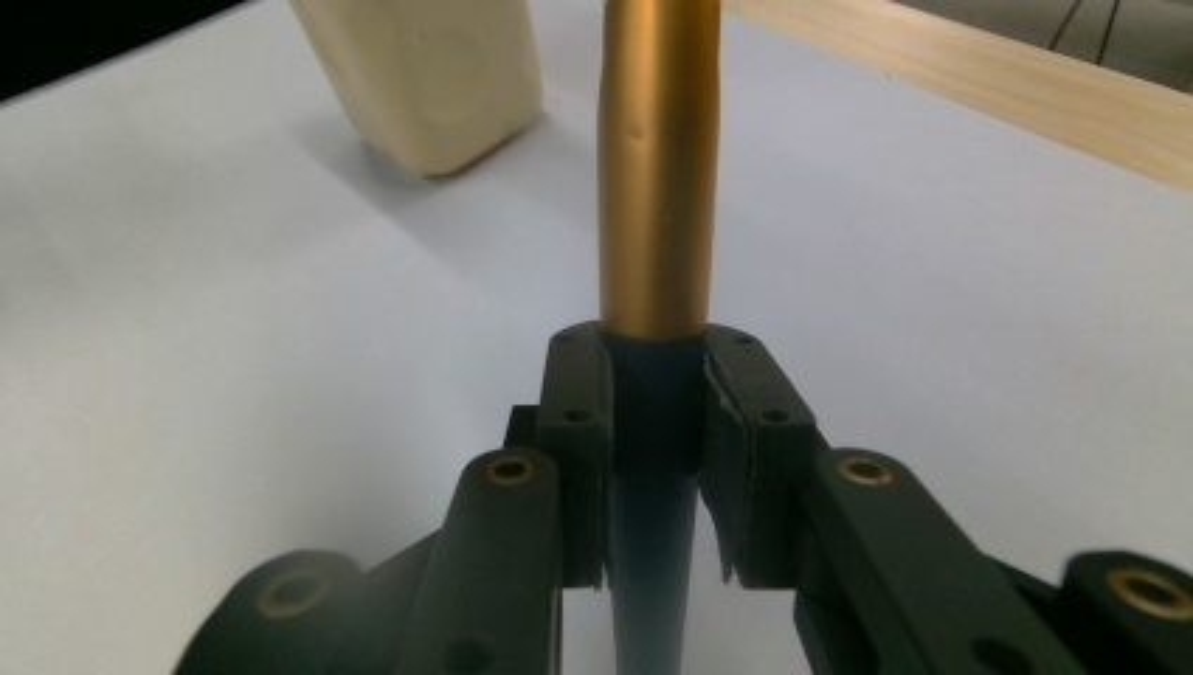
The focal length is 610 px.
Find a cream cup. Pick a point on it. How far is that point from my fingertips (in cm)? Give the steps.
Where the fingertips would meet: pixel (644, 372), depth ≈ 11.2 cm
Cream cup: pixel (426, 68), depth ≈ 24.3 cm
Forward = object depth − fingertip depth = 24.3 − 11.2 = 13.1 cm
Right of the fingertips ≈ -7.6 cm
Down from the fingertips ≈ -11.3 cm
Straight-line distance = √(forward² + right² + down²) = √(13.1² + (-7.6)² + (-11.3)²) = 18.9 cm
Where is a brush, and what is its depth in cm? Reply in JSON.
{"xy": [654, 170], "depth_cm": 6.8}
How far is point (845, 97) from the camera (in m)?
0.290
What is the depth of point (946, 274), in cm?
22.3
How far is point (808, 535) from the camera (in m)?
0.069
